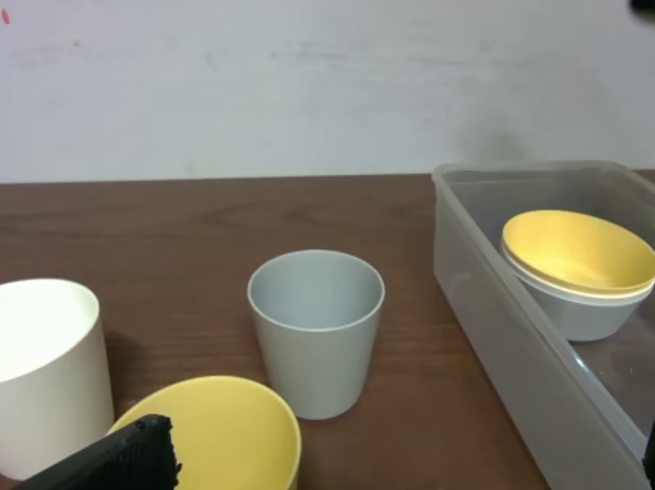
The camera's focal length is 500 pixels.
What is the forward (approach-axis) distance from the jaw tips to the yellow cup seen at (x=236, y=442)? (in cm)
10.1 cm or so.

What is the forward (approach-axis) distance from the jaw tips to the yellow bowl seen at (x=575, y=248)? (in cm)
31.2 cm or so.

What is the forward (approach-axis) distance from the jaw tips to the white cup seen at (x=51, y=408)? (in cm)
10.6 cm or so.

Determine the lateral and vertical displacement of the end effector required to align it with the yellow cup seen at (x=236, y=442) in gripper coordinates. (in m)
To line the gripper up with the yellow cup seen at (x=236, y=442) in its own frame, it should move 0.077 m to the left and 0.107 m down.

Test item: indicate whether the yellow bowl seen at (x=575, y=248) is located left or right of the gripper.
That's right.

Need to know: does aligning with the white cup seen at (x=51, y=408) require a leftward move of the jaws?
Yes

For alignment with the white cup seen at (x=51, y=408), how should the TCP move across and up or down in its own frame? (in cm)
The in-plane displacement from the gripper axis to the white cup seen at (x=51, y=408) amounts to 16.5 cm to the left and 9.2 cm down.

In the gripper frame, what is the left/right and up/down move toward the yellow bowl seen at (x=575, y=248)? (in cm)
The gripper should go 14.8 cm to the right and 10.2 cm down.

